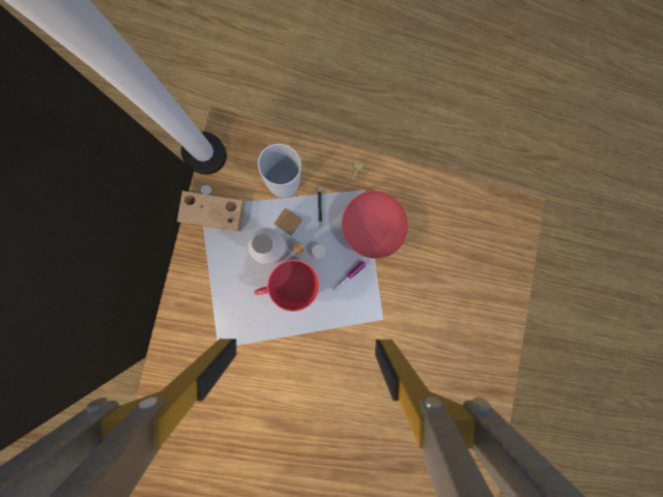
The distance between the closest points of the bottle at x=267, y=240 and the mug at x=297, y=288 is 0.007 metres.
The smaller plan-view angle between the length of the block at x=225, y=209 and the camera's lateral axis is 8°.
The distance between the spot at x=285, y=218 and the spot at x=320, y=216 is 0.081 metres.
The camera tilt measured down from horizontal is 82°.
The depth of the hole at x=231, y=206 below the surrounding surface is 0.017 metres.
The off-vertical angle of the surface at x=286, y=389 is 90°.
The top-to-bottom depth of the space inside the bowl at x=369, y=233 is 0.044 metres.
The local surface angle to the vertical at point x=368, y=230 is 90°.
